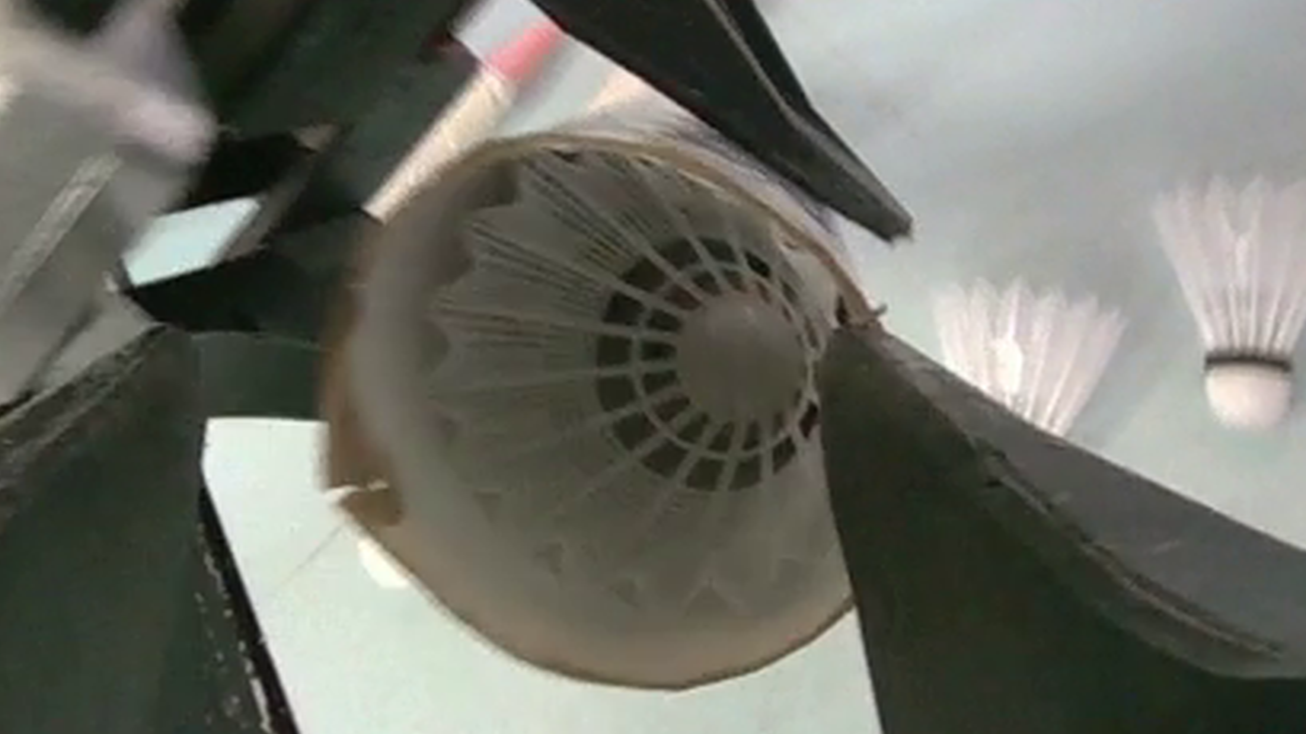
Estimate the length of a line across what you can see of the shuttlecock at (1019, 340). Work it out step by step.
Real size ≈ 6.1 cm
Endpoints: (936, 299), (1096, 379)
Size in the image = √((1096 − 936)² + (379 − 299)²) = 179 px
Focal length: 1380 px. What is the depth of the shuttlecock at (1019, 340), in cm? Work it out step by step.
Depth = focal length × real size / size in the image = 1380 × 6.1 / 179 = 47.0 cm
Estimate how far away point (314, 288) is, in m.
0.230
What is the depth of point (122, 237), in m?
0.140
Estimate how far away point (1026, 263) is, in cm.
51.1
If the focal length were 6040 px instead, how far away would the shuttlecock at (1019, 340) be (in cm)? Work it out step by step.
Depth = focal length × real size / size in the image = 6040 × 6.1 / 179 = 205.8 cm
